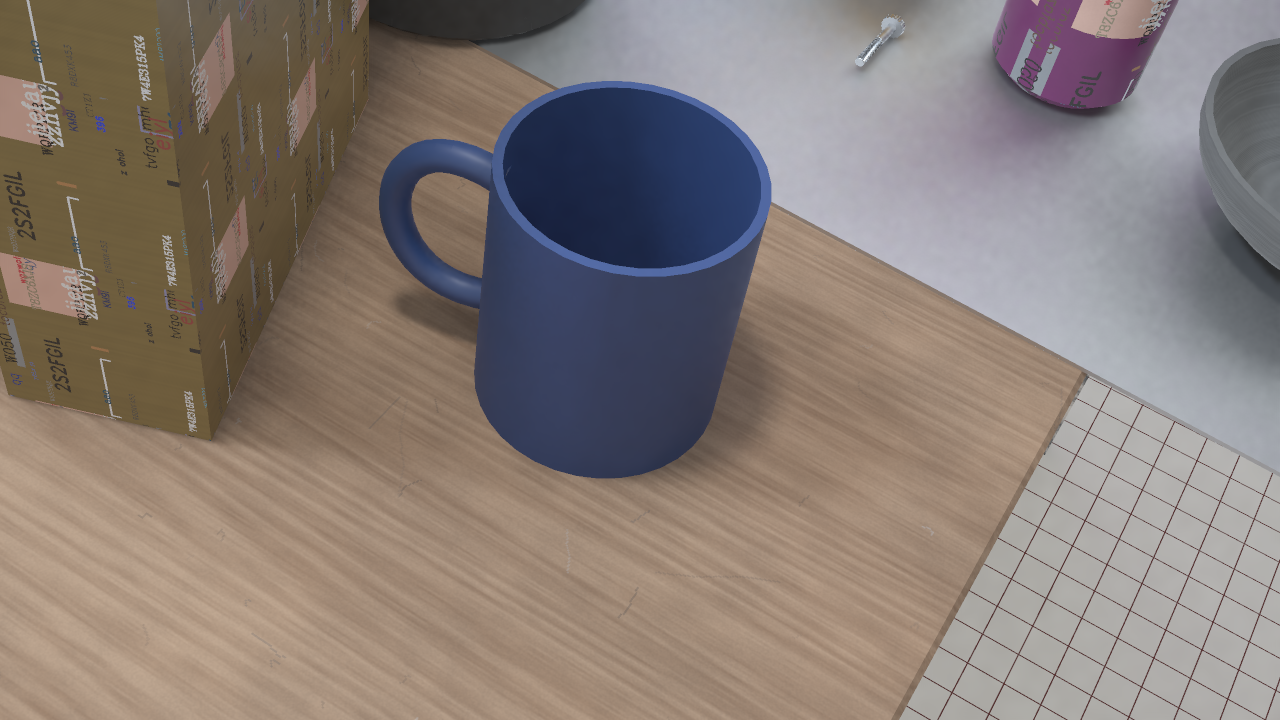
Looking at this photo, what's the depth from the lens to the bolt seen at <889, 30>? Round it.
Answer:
roughly 0.63 m
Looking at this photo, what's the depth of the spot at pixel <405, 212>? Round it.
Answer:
roughly 0.47 m
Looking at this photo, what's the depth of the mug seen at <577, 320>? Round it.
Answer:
roughly 0.42 m
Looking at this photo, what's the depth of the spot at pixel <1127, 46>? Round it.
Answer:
roughly 0.59 m
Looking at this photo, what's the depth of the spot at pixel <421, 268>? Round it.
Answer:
roughly 0.48 m
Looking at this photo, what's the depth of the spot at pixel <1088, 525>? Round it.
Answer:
roughly 1.58 m
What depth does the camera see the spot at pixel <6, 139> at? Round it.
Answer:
roughly 0.38 m
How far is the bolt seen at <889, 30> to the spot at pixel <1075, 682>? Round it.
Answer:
roughly 0.99 m
